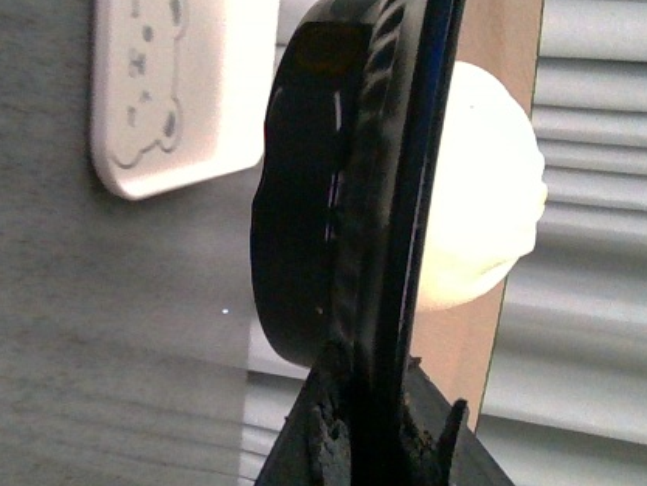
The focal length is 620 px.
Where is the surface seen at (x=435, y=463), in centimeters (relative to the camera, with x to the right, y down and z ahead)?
(1.2, 2.5, 7.1)

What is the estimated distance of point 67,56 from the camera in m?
0.270

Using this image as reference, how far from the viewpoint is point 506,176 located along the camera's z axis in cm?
13.6

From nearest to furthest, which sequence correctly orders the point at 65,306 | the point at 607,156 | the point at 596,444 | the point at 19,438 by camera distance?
the point at 19,438
the point at 65,306
the point at 607,156
the point at 596,444

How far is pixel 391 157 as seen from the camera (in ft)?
0.252

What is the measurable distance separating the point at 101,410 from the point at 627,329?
0.459 metres

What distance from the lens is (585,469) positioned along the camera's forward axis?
1.990 ft

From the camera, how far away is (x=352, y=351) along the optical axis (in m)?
0.089

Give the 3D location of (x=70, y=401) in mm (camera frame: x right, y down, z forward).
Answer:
(-131, 82, 316)

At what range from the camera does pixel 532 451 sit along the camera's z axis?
2.019 ft

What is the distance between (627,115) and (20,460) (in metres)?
0.497

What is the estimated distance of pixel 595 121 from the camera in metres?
0.515

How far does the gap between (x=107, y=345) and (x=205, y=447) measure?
24.5 centimetres

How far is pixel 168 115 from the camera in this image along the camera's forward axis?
36.9cm

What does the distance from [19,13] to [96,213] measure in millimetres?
110

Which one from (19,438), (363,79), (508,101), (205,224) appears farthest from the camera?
(205,224)

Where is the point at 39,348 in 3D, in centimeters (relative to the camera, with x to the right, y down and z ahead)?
(-13.2, 4.9, 28.2)

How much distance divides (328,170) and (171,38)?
285 mm

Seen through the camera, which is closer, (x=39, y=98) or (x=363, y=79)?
(x=363, y=79)

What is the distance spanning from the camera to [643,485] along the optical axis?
1.962 feet

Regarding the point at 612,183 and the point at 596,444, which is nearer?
the point at 612,183

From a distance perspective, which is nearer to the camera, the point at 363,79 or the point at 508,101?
the point at 363,79
